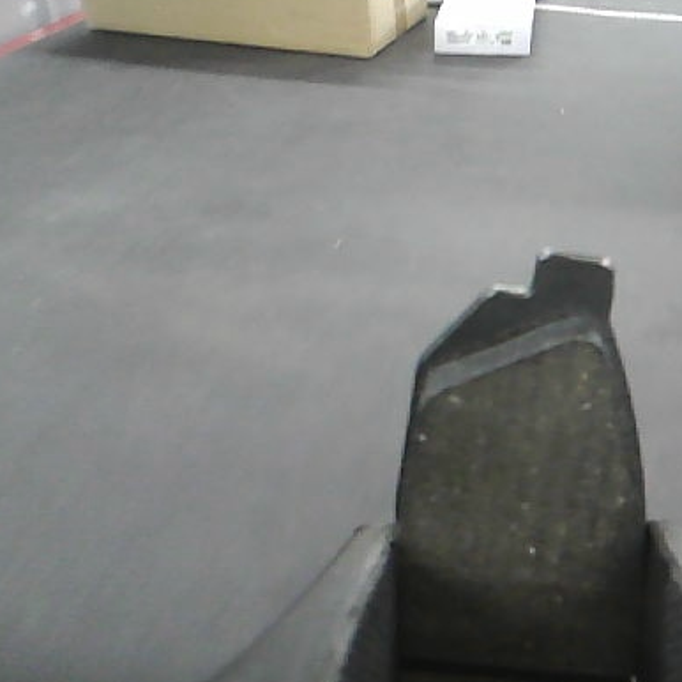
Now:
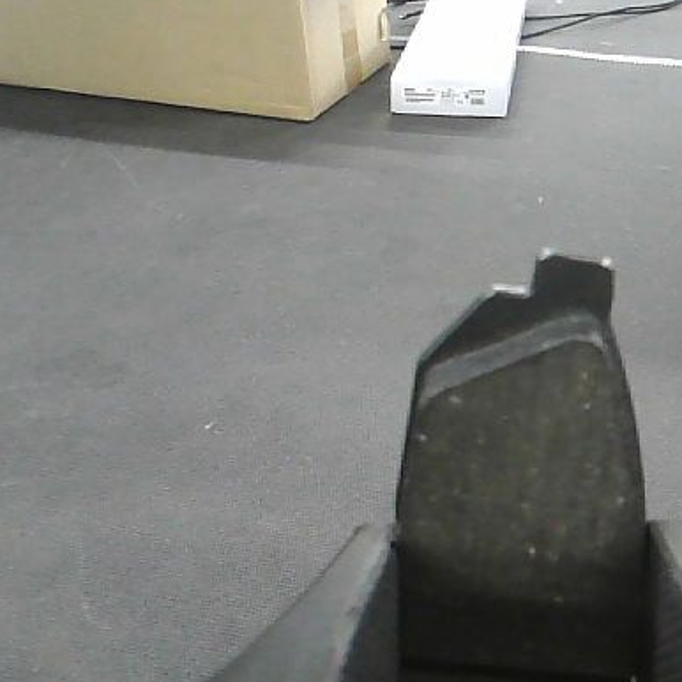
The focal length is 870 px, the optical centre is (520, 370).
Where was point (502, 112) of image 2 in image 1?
[526, 51]
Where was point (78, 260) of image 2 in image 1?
[207, 148]
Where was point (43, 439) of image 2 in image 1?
[219, 249]
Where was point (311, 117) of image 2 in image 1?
[370, 54]
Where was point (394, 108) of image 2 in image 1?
[437, 49]
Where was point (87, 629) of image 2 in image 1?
[284, 342]
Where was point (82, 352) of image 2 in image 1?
[229, 202]
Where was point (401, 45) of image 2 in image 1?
[437, 4]
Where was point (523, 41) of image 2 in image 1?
[539, 0]
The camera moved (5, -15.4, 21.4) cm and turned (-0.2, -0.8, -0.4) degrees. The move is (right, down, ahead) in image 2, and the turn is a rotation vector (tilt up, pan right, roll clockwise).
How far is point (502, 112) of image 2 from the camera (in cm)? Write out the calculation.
In image 1: (526, 51)
Lens distortion: small
Without the rotation = (526, 51) rotated by (0.2, 0.8, 0.4) degrees = (540, 48)
Shift in y = 48 - 112 = -64 px
Pixels from centre = 48 - 370 = -322 px
Depth = (focal length * move down - pixels from centre * move ahead) / shift = (870 * (-15.4) - (-322) * 21.4) / (-64) = (-13398 - (-6890.8)) / (-64) = -6507.2 / (-64) = 101.7 cm
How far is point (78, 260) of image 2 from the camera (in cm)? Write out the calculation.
In image 1: (207, 148)
Lens distortion: small
Without the rotation = (207, 148) rotated by (0.2, 0.8, 0.4) degrees = (222, 144)
Shift in x = 222 - 78 = 144 px
Pixels from centre = 222 - 520 = -298 px
Depth = (focal length * move right - pixels from centre * move ahead) / shift = (870 * 5 - (-298) * 21.4) / 144 = (4350 - (-6377.2)) / 144 = 10727.2 / 144 = 74.5 cm
